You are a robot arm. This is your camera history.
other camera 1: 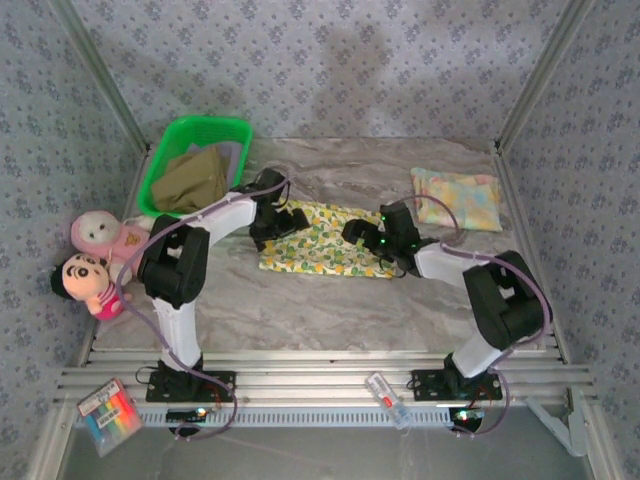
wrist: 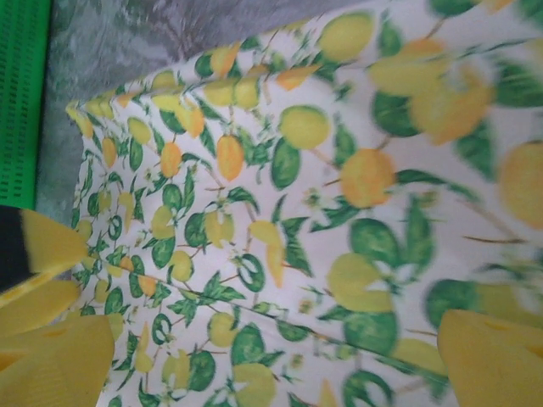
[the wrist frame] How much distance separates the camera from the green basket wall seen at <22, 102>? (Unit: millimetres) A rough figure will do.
354 millimetres
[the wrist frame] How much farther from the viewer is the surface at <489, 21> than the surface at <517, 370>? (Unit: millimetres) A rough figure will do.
48 millimetres
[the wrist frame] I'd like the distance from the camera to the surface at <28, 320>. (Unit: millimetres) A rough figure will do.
241 millimetres
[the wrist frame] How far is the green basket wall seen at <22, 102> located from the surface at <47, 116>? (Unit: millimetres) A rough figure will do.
25 millimetres
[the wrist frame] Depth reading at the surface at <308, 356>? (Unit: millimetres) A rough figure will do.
146 millimetres
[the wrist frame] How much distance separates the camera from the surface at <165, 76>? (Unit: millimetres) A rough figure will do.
228 millimetres
